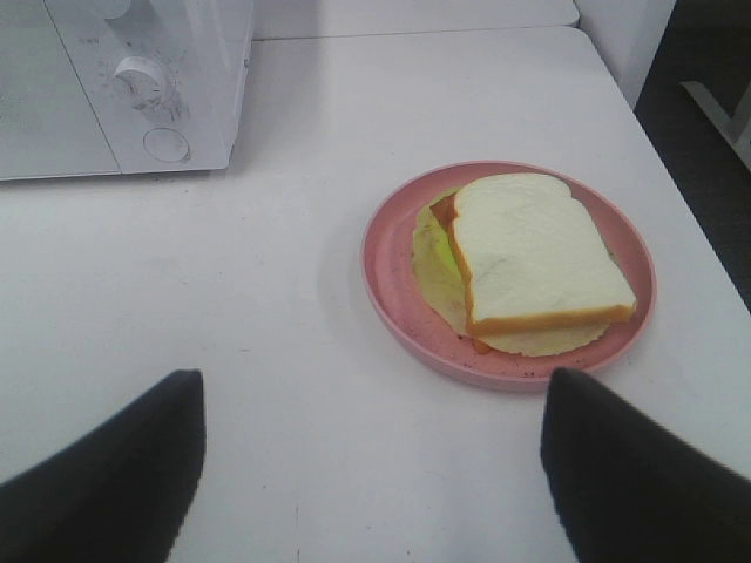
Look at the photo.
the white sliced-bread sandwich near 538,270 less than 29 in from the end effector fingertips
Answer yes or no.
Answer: Yes
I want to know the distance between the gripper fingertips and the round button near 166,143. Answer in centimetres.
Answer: Approximately 43.0 cm
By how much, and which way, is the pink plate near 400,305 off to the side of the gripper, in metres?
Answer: 0.025 m to the right
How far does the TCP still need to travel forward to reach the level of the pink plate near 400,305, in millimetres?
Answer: Approximately 291 mm
